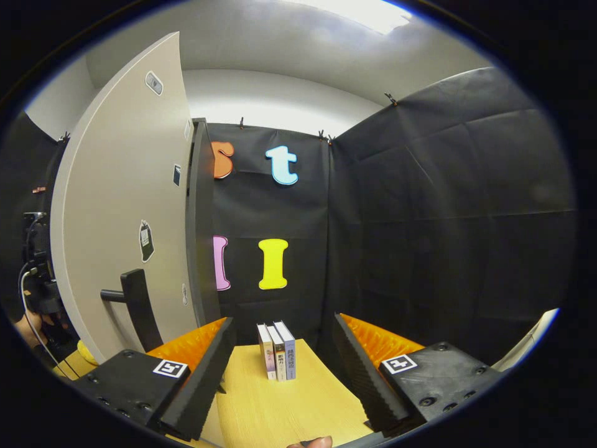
Which of these two is further from the camera: point (333, 294), point (439, 141)?
point (333, 294)
What's the depth of point (384, 117) in this frame? (Unit: cm)
69.2 cm
I'm checking: point (366, 99) further than 100 cm from the camera? Answer yes or no.
yes
How far into the scene is point (316, 151), counting from the camera? (Unit: cm)
107.8 cm
How far off is point (237, 164) from whoever took this picture? (Unit: cm)
88.2 cm
please estimate depth for point (254, 150)
(Unit: cm)
92.5 cm
Give the 3D distance separating point (384, 117) and point (333, 294). (Unit: cm)
96.7 cm
